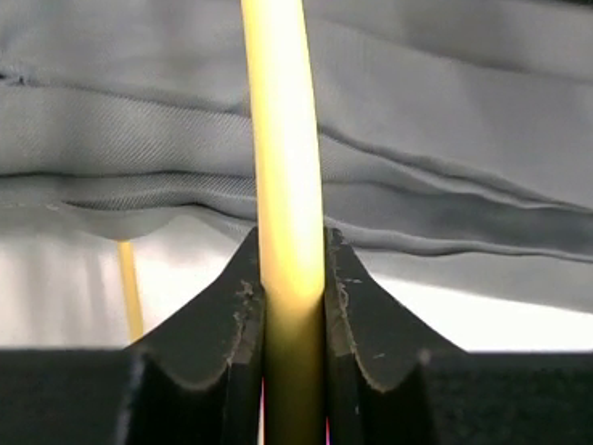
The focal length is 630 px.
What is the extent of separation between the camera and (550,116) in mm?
249

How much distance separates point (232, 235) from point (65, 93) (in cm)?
7.3

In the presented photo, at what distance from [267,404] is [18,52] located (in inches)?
5.63

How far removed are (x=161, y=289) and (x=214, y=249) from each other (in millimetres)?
23

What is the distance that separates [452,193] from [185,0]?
0.397ft

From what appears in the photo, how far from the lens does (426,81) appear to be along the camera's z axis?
0.231 meters

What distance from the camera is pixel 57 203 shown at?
0.194m

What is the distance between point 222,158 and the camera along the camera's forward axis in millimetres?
197

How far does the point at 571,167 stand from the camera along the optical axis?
246 mm

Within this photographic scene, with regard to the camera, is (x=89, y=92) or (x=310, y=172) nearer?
(x=310, y=172)

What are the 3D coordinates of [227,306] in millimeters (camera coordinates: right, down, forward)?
(-11, 13, 98)

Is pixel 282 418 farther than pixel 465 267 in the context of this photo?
No

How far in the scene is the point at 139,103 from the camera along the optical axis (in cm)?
18.8

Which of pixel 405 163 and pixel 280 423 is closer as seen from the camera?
pixel 280 423

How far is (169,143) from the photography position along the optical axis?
19.2 cm

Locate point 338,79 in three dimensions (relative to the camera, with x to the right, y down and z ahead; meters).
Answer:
(0.013, -0.050, 0.212)

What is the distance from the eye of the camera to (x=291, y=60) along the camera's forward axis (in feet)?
0.317

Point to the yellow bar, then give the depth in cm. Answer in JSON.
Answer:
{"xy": [283, 102], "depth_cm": 9.6}
